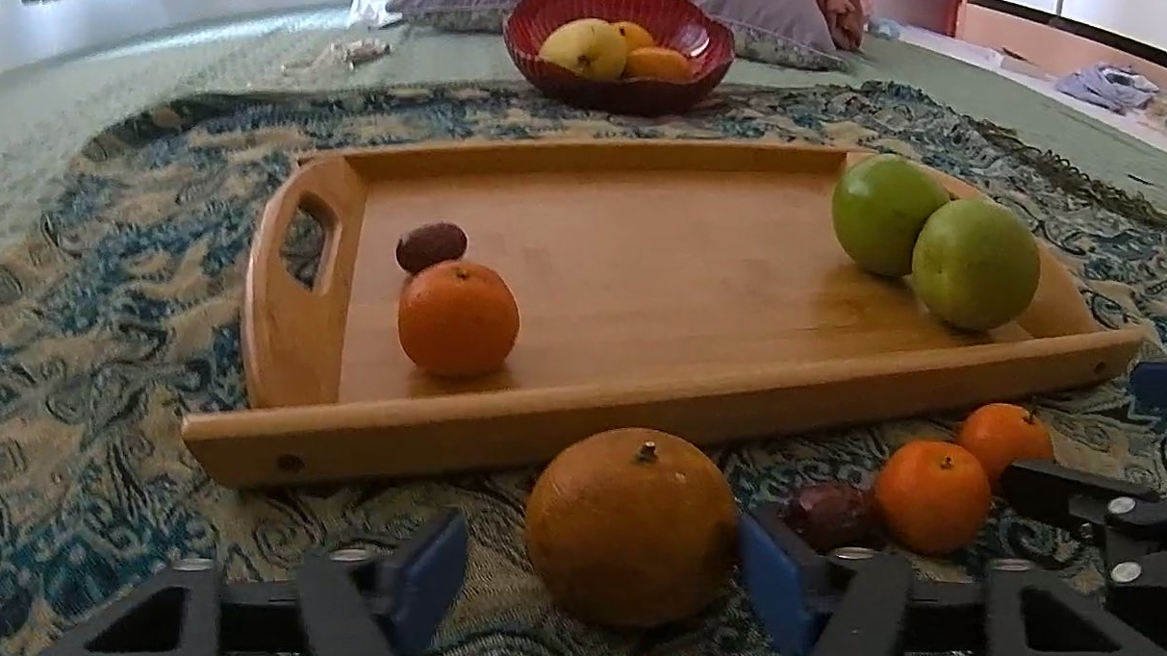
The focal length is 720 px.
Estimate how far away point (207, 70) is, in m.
0.81
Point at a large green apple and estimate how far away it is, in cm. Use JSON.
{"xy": [881, 202], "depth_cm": 31.0}
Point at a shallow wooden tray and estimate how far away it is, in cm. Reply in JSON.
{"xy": [684, 285], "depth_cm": 31.3}
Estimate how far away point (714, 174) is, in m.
0.44
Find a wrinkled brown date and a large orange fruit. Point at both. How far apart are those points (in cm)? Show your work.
Wrinkled brown date: pixel (432, 241), depth ≈ 29.9 cm
Large orange fruit: pixel (630, 515), depth ≈ 15.6 cm
Offset in the image plane ≈ 11.4 cm
Depth offset = 29.9 - 15.6 = 14.3 cm
Straight-line distance = sqrt(offset in the image plane^2 + depth offset^2) = sqrt(11.4^2 + 14.3^2) = 18.3 cm
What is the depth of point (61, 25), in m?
1.29
